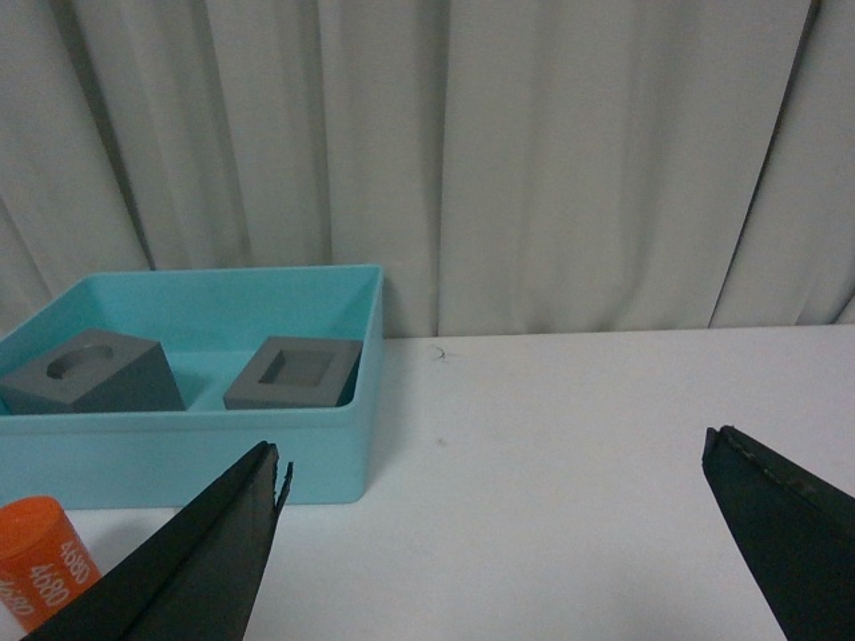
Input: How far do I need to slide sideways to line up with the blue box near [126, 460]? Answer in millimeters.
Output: 229 millimeters to the left
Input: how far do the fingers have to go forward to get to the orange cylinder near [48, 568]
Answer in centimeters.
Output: 11.8 centimeters
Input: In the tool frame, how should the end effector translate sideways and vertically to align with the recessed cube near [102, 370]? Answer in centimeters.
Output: 28.0 centimeters to the left, then 18.1 centimeters down
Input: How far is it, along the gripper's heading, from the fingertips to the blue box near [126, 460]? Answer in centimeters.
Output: 20.7 centimeters
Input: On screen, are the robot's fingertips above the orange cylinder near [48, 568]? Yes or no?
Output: yes
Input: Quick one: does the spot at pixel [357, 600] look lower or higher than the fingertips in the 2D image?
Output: lower
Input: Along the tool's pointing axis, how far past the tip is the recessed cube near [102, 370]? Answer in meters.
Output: 0.284 meters
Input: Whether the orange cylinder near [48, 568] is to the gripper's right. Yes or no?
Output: no
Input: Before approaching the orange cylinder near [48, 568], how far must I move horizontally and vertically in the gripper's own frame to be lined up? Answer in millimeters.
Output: 229 millimeters to the left, then 205 millimeters down
